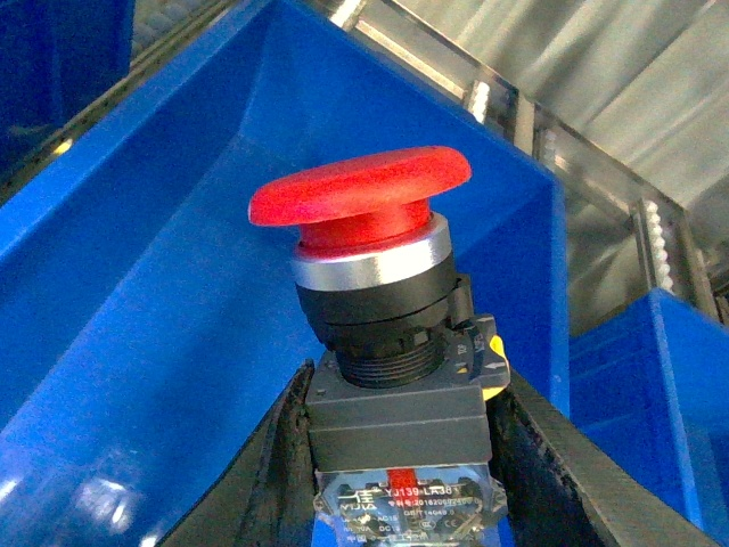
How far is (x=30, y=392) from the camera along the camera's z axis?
0.316m

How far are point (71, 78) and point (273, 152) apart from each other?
0.707ft

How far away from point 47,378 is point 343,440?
34.0cm

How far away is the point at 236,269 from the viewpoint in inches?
18.14

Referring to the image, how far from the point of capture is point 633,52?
90.7 cm

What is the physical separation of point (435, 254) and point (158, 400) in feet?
1.154

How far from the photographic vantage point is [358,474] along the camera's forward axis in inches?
3.24

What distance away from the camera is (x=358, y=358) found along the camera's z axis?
0.267ft

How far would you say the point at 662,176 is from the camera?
3.438ft

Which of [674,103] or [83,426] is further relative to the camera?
[674,103]

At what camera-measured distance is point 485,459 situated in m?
0.078

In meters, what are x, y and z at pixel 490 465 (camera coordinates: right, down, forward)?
(0.025, 0.037, 0.089)

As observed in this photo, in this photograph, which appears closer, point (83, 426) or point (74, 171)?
point (74, 171)

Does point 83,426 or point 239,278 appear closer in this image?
point 83,426

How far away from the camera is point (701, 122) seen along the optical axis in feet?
3.148

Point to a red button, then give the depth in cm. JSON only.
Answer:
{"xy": [365, 205], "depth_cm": 7.1}

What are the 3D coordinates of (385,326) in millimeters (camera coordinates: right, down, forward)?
(3, 8, 77)

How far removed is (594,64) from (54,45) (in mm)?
964
